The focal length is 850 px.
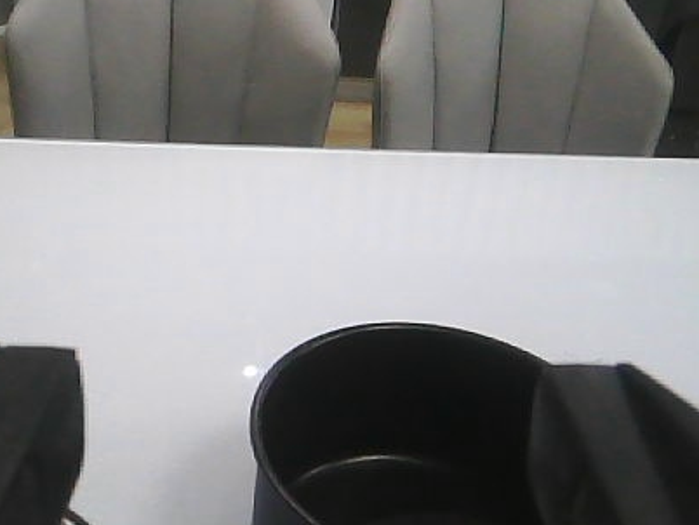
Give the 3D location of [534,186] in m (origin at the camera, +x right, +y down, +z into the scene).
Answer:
(0.191, -0.079, 0.887)

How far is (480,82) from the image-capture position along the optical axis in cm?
138.1

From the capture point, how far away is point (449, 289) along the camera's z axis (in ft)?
2.224

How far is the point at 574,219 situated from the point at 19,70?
2.569ft

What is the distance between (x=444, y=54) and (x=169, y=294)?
2.769 feet

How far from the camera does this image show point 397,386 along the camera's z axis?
46.0cm

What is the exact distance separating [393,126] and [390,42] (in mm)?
124

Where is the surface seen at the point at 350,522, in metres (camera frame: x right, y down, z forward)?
(0.000, 0.130, 0.440)

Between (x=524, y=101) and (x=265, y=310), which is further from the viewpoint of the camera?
(x=524, y=101)

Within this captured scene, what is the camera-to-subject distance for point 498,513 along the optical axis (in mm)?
450

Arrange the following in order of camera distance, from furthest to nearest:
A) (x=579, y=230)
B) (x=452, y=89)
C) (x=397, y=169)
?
(x=452, y=89), (x=397, y=169), (x=579, y=230)

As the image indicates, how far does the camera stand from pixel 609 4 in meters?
1.354

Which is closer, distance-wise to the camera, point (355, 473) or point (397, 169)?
point (355, 473)

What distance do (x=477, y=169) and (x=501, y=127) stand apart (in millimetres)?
532

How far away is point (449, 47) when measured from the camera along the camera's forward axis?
52.60 inches

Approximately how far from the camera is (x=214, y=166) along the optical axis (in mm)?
839

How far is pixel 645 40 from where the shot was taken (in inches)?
52.44

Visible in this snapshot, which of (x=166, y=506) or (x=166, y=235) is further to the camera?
(x=166, y=235)

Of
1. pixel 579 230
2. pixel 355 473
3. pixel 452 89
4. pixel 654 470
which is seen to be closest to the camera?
pixel 654 470

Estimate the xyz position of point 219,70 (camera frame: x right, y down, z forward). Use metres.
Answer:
(-0.200, -0.297, 1.298)

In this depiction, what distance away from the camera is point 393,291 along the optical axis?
2.180 ft

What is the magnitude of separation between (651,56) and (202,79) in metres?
0.693

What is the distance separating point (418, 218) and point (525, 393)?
1.217 feet
